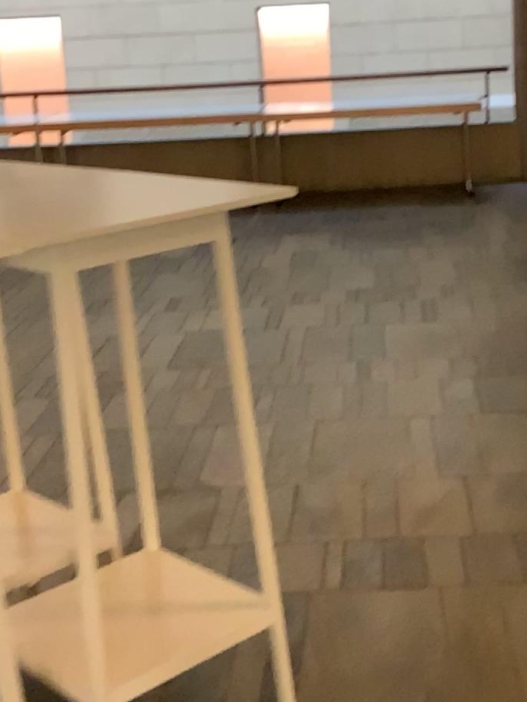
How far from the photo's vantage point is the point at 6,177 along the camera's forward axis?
8.31 ft

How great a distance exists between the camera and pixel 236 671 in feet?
9.49

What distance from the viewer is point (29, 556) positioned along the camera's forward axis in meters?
3.01

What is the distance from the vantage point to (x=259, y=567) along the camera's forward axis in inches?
101

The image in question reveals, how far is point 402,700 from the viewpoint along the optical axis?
2.77 m

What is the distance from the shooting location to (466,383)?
16.1 feet

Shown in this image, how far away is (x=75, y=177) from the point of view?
2591 millimetres

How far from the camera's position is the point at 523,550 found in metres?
3.46
